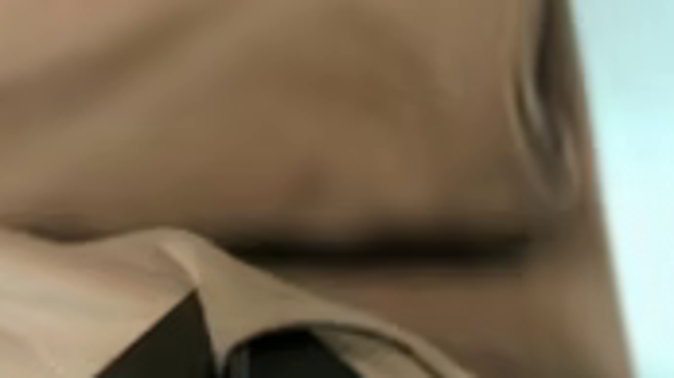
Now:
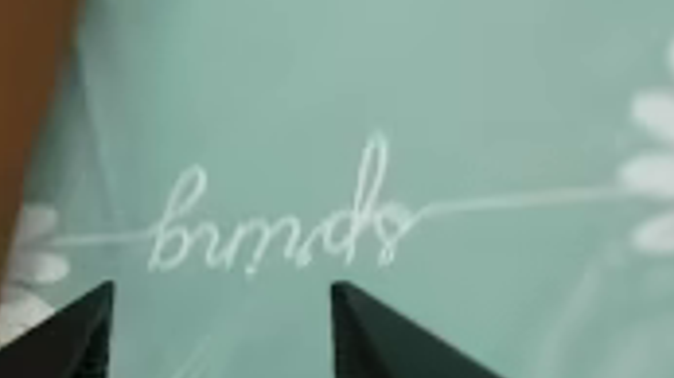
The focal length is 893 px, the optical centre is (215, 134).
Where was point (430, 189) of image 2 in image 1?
out of view
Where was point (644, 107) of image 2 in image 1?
out of view
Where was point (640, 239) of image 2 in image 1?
out of view
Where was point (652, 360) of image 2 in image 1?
out of view
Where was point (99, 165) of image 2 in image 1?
out of view
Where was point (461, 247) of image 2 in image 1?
out of view
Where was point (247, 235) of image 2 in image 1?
out of view
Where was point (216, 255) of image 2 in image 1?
out of view
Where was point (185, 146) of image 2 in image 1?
out of view
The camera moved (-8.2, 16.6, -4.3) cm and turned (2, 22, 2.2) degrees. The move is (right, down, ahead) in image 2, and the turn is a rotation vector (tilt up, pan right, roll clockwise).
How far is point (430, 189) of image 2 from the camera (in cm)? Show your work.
Match in image 1: out of view, so can't triangulate
Estimated depth ≈ 30.7 cm
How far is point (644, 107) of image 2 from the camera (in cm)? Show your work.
Match in image 1: out of view, so can't triangulate
Estimated depth ≈ 27.9 cm
